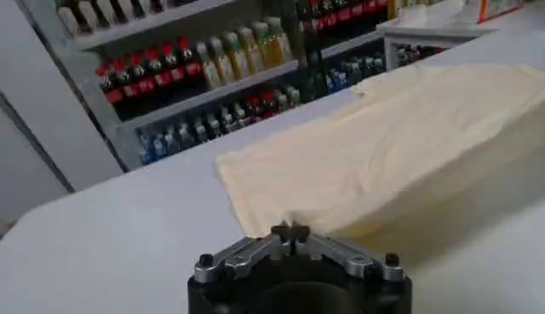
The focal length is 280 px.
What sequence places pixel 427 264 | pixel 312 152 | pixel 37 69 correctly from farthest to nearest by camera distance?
pixel 37 69, pixel 312 152, pixel 427 264

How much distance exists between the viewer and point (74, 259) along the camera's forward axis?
393 millimetres

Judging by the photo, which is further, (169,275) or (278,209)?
(278,209)

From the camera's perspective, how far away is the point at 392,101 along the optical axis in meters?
0.544

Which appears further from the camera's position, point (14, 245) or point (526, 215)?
point (14, 245)

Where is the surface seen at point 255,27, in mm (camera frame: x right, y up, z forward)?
(-82, 618, 1305)

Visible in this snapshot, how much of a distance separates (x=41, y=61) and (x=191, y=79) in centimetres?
103.3

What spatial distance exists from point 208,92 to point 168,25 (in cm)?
44.7

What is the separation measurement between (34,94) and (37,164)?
18.10 inches

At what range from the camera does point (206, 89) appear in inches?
51.71

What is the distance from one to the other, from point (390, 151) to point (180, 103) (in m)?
1.074

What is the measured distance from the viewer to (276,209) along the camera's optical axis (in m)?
0.367

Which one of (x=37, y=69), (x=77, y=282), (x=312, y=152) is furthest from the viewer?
(x=37, y=69)

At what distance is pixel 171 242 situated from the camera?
0.368 metres

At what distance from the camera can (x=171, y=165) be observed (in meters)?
0.575

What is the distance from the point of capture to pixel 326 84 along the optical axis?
4.529 ft

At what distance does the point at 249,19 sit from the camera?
151.7 cm

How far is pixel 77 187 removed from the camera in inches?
76.51

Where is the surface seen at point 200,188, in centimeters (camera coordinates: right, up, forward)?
(-12.1, -4.5, 46.7)

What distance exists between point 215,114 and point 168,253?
121.2 centimetres

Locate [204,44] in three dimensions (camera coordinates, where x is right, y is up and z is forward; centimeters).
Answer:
(-31.3, 52.8, 127.8)

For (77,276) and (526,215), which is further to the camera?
(77,276)

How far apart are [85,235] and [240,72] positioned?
1038 mm
